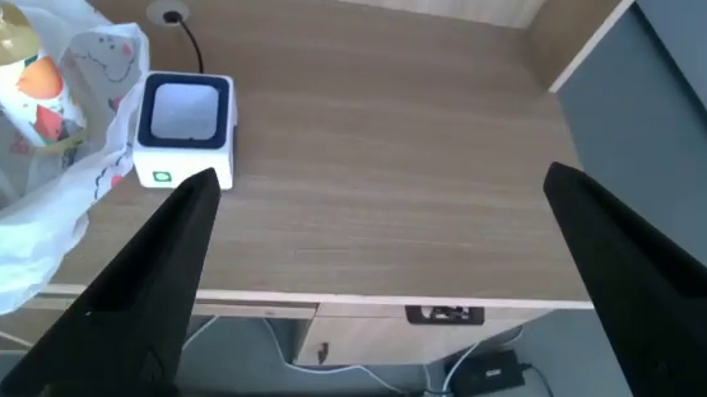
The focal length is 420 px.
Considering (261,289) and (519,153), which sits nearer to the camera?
(261,289)

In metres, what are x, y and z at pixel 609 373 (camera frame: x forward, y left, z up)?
(1.273, -0.785, -0.537)

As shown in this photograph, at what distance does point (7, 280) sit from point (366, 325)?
1.367ft

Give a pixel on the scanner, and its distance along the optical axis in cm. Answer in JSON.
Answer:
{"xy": [184, 126], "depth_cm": 43.0}

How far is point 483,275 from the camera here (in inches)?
18.73

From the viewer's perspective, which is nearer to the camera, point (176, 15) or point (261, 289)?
point (261, 289)

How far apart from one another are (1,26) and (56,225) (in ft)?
0.562

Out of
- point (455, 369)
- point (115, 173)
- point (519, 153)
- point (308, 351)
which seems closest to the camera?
point (115, 173)

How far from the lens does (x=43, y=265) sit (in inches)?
14.11

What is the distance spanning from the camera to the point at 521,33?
0.724 m

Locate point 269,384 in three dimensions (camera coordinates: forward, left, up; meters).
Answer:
(1.041, 0.211, -0.470)

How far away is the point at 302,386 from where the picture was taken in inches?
41.57

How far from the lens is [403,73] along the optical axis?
2.020 feet

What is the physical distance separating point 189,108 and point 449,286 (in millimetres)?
342

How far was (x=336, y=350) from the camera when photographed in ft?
2.549

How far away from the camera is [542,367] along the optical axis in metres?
1.245

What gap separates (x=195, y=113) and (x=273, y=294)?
8.18 inches

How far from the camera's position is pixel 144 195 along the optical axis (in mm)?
447
